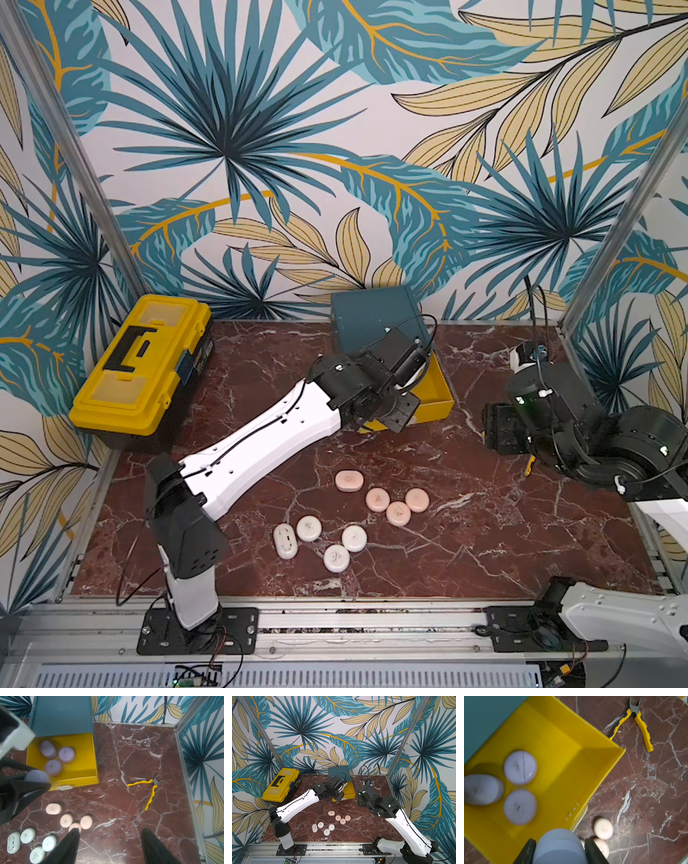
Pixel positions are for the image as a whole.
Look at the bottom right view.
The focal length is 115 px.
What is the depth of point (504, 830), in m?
0.175
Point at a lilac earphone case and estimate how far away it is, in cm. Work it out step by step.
Position in the image: (559, 855)
Endpoints: (534, 854), (585, 854)
Size in pixels = 585 − 534 = 51 px
Actual size ≈ 3.5 cm
Depth = focal length × actual size / size in pixels = 115 × 3.5 / 51 = 7.9 cm
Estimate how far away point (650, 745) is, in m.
0.336
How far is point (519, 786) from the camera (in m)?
0.186
